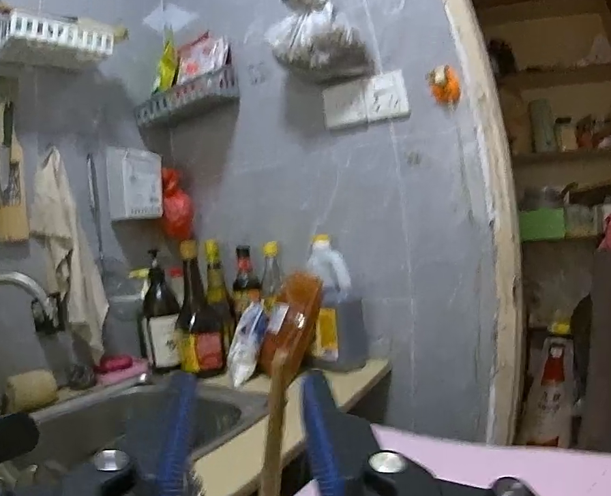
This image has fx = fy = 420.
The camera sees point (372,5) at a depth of 29.5 inches.
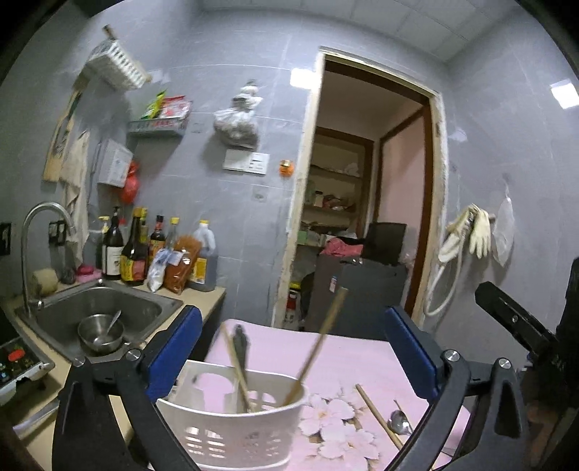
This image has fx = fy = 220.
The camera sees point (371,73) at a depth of 35.4 inches.
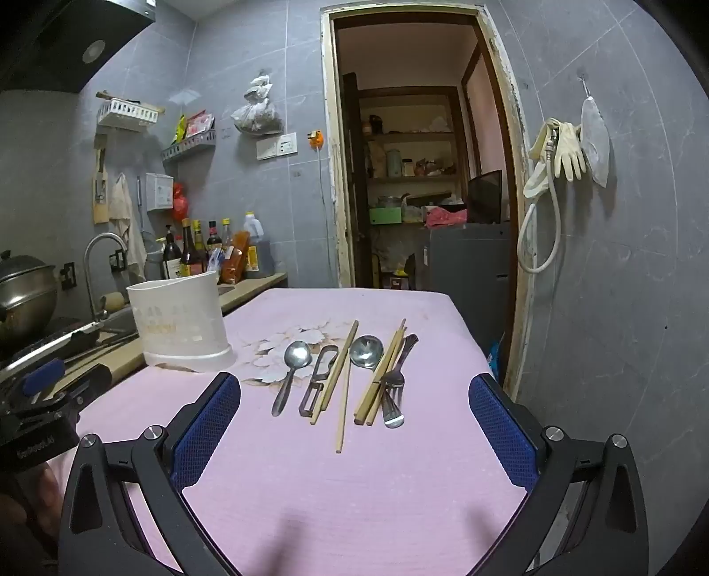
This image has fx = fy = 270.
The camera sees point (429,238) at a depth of 51.1 inches.
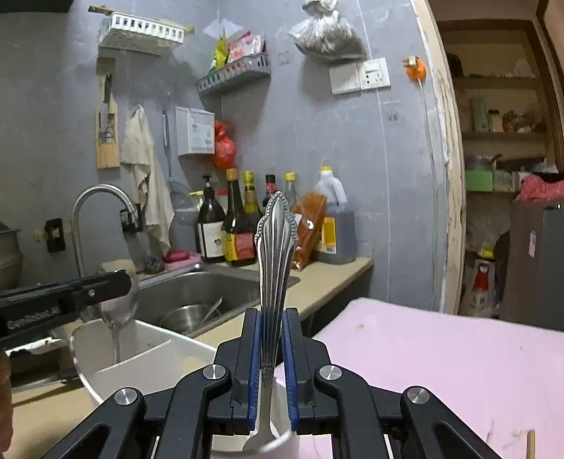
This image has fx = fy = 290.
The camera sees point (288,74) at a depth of 32.2 inches.
